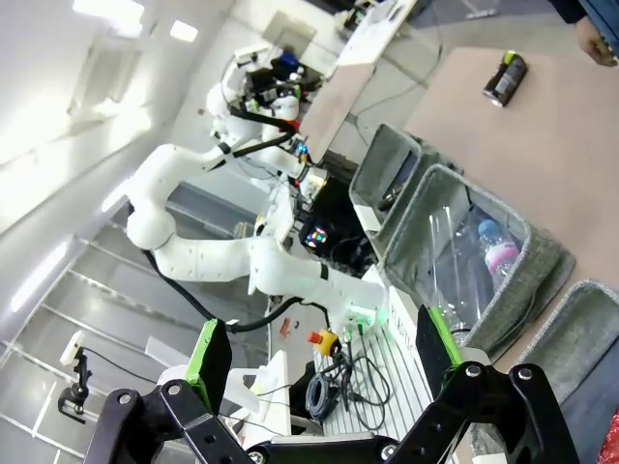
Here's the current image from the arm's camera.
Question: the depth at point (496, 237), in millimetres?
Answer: 471 mm

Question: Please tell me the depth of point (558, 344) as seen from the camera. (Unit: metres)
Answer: 0.285 m

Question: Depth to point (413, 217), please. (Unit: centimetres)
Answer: 60.3 cm

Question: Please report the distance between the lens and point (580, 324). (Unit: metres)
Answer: 0.274 m

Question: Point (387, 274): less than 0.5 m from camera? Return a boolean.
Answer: false

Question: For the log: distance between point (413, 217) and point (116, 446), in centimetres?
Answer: 59.1 cm

